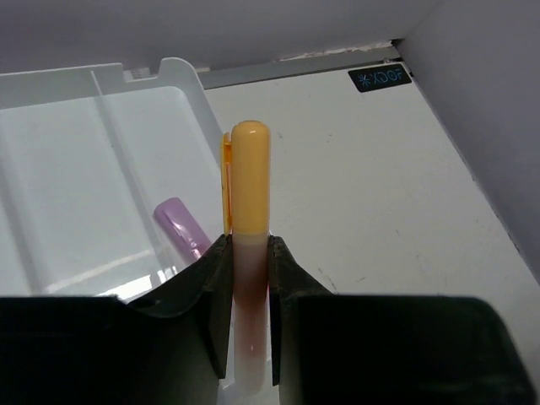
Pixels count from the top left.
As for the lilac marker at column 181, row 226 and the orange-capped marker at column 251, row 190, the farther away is the lilac marker.
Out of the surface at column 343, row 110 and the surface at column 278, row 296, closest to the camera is the surface at column 278, row 296.
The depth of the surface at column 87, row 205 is 248 millimeters.
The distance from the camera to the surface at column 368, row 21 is 422 millimeters.
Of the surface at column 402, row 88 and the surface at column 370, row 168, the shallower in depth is the surface at column 370, row 168.
